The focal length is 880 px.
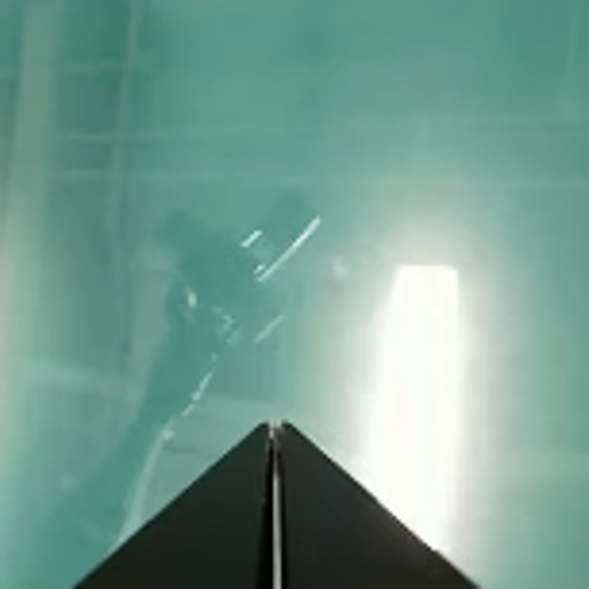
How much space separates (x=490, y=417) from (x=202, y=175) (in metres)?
0.178

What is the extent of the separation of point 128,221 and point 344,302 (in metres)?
0.127

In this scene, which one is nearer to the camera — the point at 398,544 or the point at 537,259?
the point at 398,544

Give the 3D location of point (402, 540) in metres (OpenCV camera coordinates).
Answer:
(0.014, 0.032, 0.116)

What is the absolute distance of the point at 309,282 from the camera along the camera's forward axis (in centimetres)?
40.3

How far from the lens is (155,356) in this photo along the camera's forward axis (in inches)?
17.26

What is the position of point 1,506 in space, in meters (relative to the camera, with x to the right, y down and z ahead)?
(-0.164, 0.119, 0.482)

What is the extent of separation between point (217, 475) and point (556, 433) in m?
0.243

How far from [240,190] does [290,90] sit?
52mm

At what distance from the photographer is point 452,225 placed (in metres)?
0.375

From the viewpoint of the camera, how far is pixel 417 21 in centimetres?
38.6

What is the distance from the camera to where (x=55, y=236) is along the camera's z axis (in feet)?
1.547

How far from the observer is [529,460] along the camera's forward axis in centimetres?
35.6

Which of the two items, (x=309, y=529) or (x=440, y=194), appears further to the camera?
(x=440, y=194)

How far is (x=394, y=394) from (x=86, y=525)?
18.5 centimetres

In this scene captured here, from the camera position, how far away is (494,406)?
14.30 inches

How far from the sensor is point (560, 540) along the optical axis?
350 mm

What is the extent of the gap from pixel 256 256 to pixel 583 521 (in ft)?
0.591

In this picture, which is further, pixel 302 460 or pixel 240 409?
pixel 240 409

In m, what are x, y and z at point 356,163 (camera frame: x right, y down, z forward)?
(0.027, -0.058, 0.395)

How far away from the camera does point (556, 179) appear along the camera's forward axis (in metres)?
0.357
